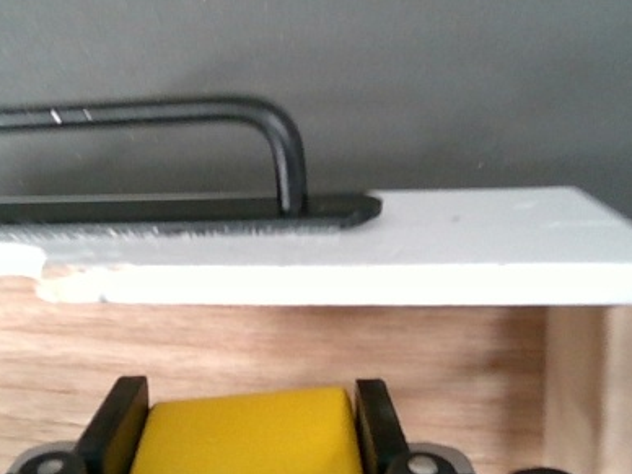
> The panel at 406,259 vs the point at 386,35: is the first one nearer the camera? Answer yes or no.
yes
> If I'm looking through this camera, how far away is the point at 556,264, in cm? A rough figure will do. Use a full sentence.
Seen from the camera, the point at 556,264 lies at a depth of 13 centimeters.
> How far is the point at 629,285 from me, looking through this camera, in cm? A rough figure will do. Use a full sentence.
In this image, the depth of the point at 629,285 is roughly 13 centimeters.
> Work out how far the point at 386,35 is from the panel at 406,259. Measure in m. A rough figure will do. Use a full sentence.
The 3D distance between the point at 386,35 and the panel at 406,259 comes to 0.18 meters.
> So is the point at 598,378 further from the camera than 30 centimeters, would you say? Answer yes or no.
no
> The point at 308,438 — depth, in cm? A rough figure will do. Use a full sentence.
Relative to the camera, the point at 308,438 sits at a depth of 13 centimeters.
